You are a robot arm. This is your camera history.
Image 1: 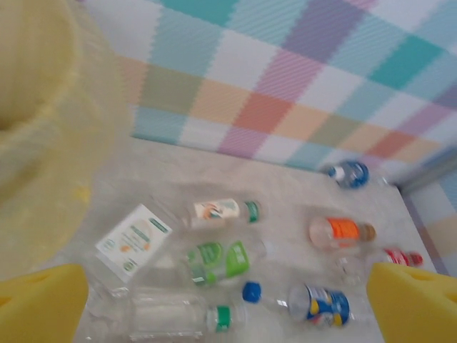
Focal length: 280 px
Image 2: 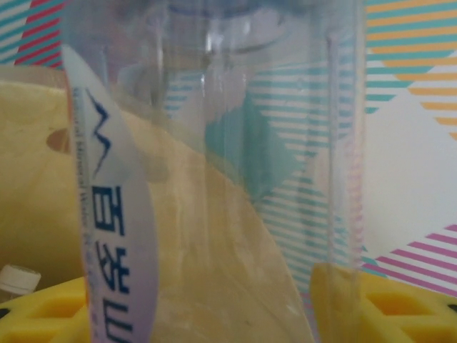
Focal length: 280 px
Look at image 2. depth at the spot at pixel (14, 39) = 19.6 cm.
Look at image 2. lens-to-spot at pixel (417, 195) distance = 18.7 cm.
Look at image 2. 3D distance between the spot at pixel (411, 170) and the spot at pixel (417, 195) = 1.8 cm.
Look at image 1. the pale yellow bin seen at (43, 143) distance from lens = 15.8 cm.
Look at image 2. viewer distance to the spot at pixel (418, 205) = 18.7 cm.
